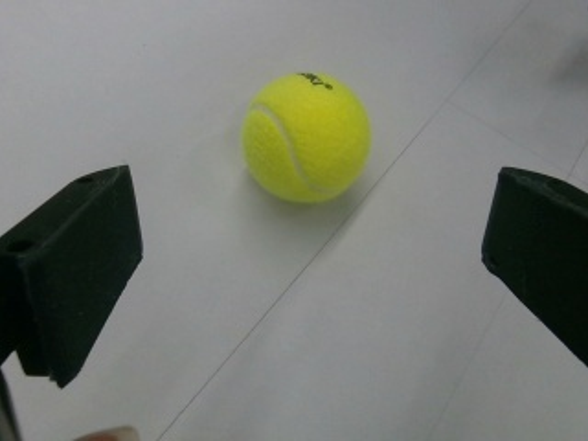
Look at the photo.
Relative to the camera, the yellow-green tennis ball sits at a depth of 17.8 cm.
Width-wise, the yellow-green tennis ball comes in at 6.1 cm.
